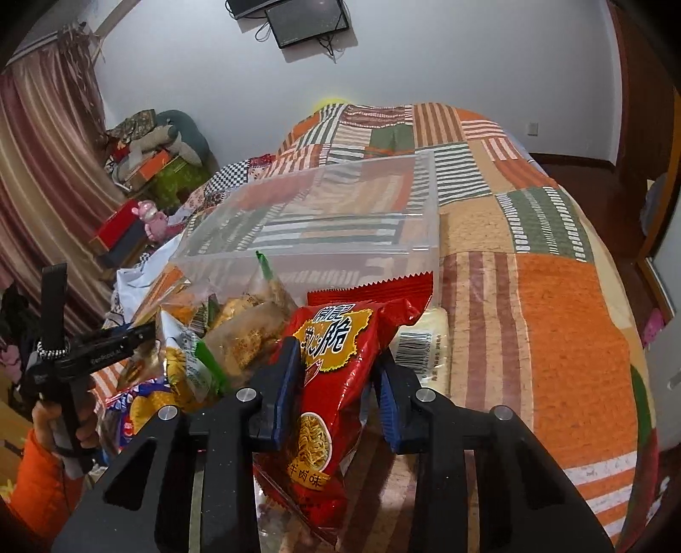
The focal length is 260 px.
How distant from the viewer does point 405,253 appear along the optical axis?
143 mm

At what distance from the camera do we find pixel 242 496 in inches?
1.63

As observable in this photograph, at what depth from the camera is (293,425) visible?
84mm

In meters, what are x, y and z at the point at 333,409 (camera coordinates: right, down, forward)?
(0.000, 0.044, 0.083)

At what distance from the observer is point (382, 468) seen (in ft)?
0.382

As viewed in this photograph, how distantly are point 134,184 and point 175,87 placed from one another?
728 mm

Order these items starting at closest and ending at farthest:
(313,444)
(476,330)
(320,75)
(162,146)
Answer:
1. (313,444)
2. (476,330)
3. (320,75)
4. (162,146)

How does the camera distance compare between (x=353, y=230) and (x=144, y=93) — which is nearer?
(x=353, y=230)

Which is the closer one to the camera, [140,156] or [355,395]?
[355,395]

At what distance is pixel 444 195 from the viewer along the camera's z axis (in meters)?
0.336

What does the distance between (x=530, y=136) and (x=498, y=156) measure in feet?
4.605

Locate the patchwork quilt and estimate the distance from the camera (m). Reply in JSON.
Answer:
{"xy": [553, 319], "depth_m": 0.145}

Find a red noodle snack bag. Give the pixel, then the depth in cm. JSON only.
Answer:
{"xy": [336, 383], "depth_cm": 8.8}

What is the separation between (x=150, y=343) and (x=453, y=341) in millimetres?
279

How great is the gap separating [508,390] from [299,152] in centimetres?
61.5

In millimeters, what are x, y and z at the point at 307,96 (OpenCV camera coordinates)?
(-148, -1081, 1248)

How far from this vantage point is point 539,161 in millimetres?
1229

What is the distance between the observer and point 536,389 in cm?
11.7

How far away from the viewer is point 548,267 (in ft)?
0.573

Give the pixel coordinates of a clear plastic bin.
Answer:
[323,212]
